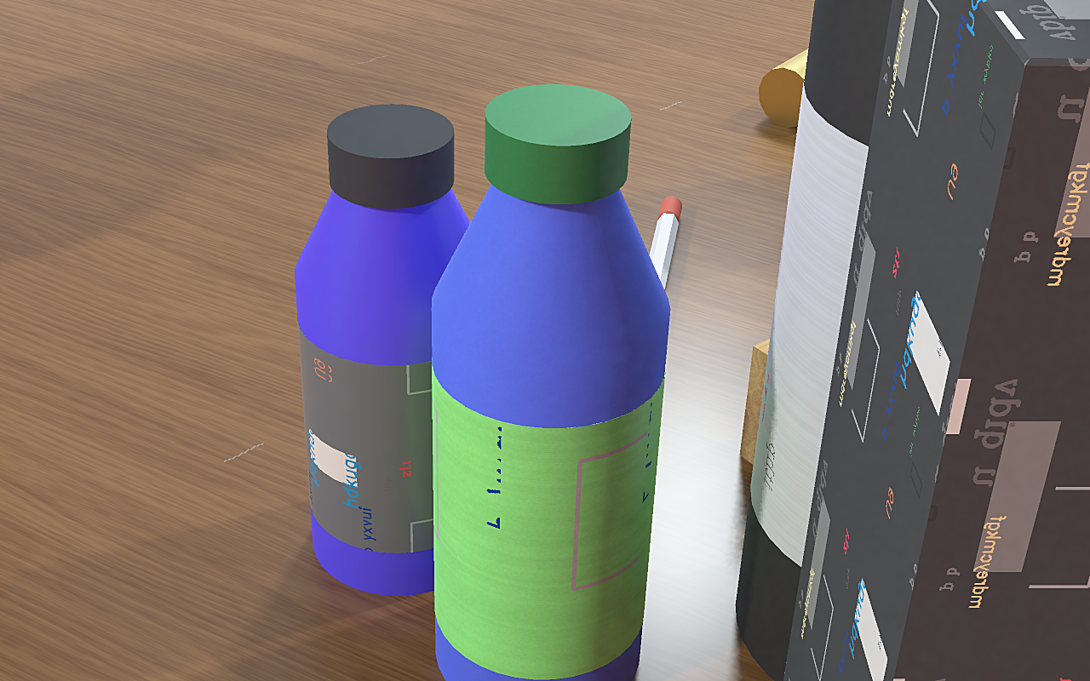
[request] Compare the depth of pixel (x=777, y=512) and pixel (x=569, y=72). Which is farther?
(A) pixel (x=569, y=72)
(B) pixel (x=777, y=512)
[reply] A
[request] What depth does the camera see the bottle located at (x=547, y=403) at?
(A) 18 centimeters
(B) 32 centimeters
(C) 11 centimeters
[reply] B
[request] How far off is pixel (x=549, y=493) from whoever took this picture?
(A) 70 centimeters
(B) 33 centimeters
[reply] B
